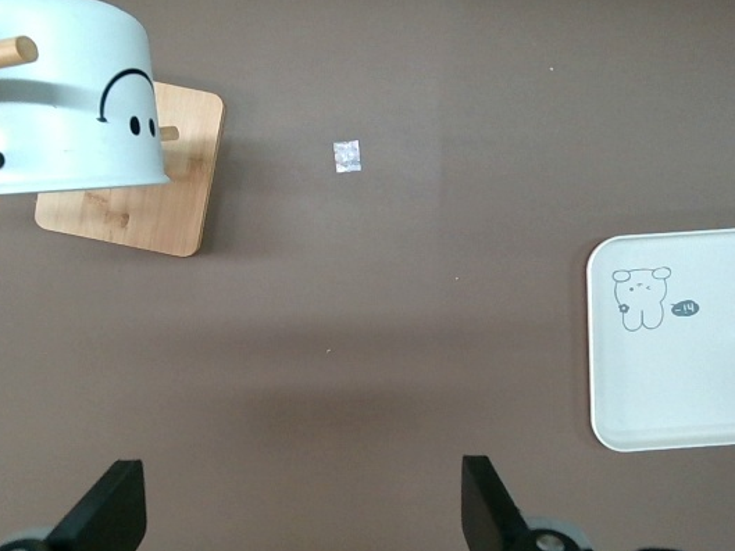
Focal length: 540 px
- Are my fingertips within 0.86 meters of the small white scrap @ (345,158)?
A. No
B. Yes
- B. Yes
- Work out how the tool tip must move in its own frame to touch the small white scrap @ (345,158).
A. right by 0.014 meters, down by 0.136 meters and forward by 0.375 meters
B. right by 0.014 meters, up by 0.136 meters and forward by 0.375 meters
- B. right by 0.014 meters, up by 0.136 meters and forward by 0.375 meters
